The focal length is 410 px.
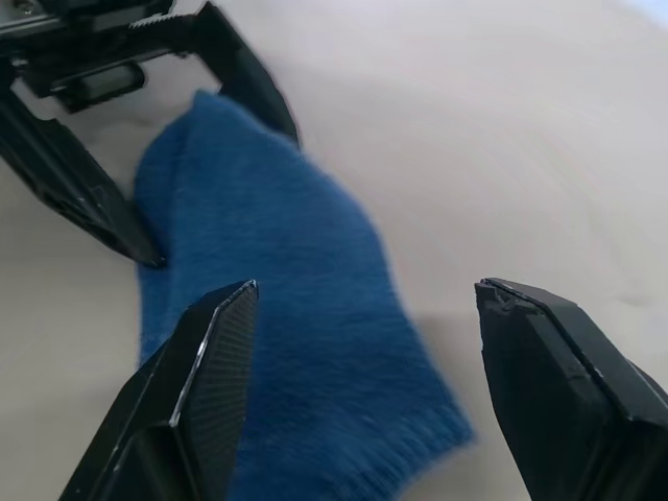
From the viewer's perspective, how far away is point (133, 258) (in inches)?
5.51

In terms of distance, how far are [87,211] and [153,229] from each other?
0.073 feet

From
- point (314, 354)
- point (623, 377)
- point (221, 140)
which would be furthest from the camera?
point (221, 140)

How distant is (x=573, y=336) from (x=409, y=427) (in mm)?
61

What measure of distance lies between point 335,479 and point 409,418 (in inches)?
1.08

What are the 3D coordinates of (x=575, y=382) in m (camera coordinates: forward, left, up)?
(0.062, -0.038, -0.020)

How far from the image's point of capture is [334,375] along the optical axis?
0.12 meters

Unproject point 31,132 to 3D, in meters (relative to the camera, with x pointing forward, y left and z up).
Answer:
(0.134, 0.098, 0.039)

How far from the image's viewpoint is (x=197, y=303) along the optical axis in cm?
8.0

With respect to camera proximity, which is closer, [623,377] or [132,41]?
[623,377]

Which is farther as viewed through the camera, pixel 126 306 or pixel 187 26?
pixel 187 26

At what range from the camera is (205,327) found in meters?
0.07

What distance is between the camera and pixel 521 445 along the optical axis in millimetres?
74

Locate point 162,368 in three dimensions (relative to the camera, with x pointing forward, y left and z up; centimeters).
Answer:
(6.6, 2.7, -1.9)

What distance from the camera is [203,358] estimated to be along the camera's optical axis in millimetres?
67

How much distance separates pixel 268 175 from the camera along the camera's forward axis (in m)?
0.16

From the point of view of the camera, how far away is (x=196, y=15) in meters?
0.19

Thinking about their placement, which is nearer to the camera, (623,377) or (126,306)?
(623,377)

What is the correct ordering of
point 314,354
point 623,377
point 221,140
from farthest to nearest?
1. point 221,140
2. point 314,354
3. point 623,377

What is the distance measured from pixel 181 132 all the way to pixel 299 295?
0.286 feet

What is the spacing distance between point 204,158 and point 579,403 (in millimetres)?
144

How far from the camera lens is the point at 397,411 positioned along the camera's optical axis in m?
0.12

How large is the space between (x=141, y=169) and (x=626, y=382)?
164mm
